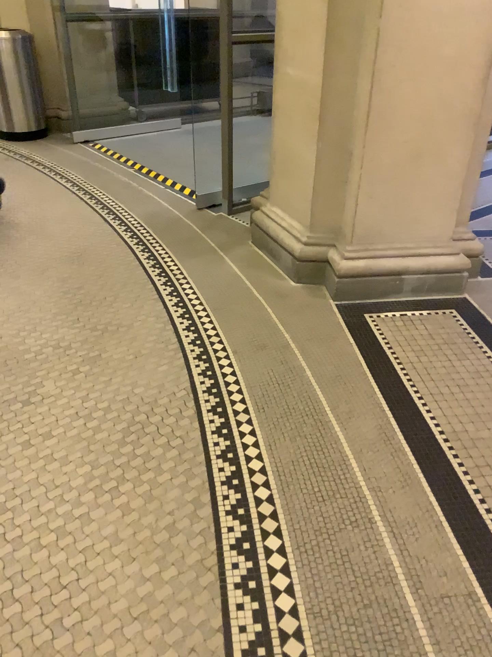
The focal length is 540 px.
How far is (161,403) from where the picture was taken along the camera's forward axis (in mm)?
2164

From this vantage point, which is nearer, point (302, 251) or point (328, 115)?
point (328, 115)

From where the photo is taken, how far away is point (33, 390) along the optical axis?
2.22m

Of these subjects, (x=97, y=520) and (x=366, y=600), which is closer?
(x=366, y=600)

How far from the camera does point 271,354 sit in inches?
97.3

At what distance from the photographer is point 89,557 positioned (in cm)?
157

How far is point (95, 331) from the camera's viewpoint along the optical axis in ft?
8.59

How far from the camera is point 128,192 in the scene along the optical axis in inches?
172

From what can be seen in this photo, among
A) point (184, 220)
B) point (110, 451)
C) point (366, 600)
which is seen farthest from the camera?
point (184, 220)

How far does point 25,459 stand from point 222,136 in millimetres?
2641

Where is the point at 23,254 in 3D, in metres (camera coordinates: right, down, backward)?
(-1.37, -0.41, -3.35)

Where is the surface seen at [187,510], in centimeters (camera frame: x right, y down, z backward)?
(-18, 60, -173)

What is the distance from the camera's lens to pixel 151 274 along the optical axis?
3.15 m

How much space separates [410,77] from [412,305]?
1122mm

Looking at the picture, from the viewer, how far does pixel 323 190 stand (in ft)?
9.50

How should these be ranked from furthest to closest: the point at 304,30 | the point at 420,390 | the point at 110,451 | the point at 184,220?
the point at 184,220, the point at 304,30, the point at 420,390, the point at 110,451

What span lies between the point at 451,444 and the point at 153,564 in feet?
3.70

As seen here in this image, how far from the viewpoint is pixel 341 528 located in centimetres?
167

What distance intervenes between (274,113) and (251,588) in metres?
2.44

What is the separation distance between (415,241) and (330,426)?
1.28 m

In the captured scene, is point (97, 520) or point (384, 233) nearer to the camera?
point (97, 520)

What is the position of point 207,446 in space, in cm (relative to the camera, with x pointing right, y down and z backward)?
(-13, 45, -196)

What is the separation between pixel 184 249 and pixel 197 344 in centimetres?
110
